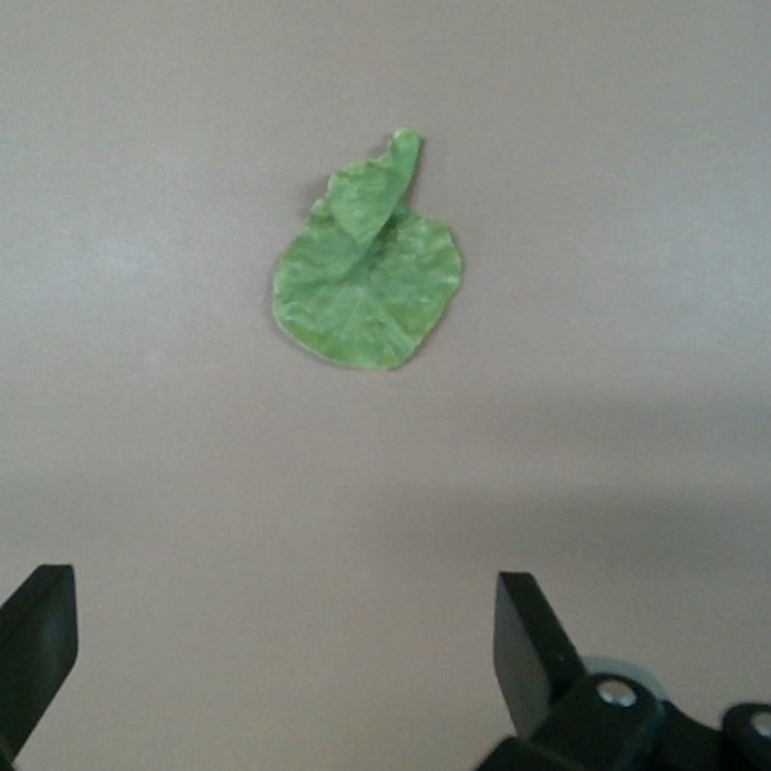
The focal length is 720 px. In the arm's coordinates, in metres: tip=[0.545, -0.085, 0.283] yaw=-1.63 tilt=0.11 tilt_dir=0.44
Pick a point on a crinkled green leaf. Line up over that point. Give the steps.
Crinkled green leaf: pixel (368, 275)
Going straight down, the gripper lands at: (339, 439)
Offset right in the image ≈ 0.020 m
Offset up in the image ≈ 0.100 m
Image right, in the arm's axes = (cos(yaw), sin(yaw)) = (cos(-1.63), sin(-1.63)) = (-0.059, -0.998)
Image up, in the arm's axes = (-sin(yaw), cos(yaw)) = (0.998, -0.059)
Move = offset right × image right + offset up × image up = 0.020 × (-0.059, -0.998) + 0.100 × (0.998, -0.059) = (0.099, -0.026) m
Target = tip + move = (0.545, -0.085) + (0.099, -0.026) = (0.644, -0.111) m
Distance to move = √(0.099² + (-0.026)²) = 0.102 m
Lined up before the move (within 0.02 m)? 0.102 ≥ 0.02, so no
